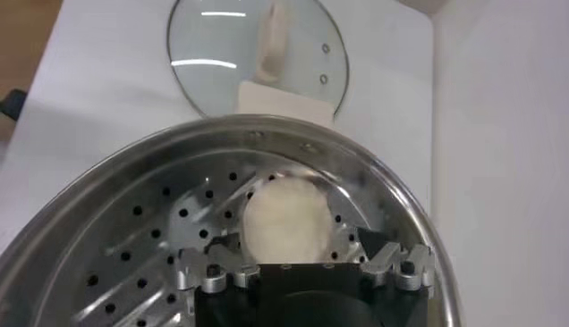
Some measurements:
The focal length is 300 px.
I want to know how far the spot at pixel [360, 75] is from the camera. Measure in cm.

51.2cm.

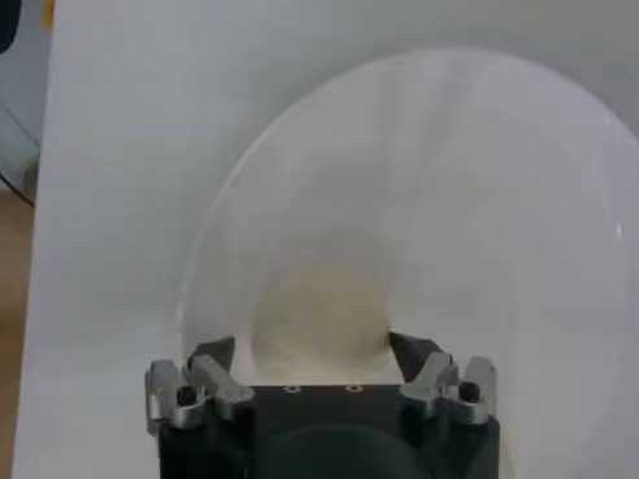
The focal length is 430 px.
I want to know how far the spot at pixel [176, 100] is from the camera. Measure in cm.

23.1cm.

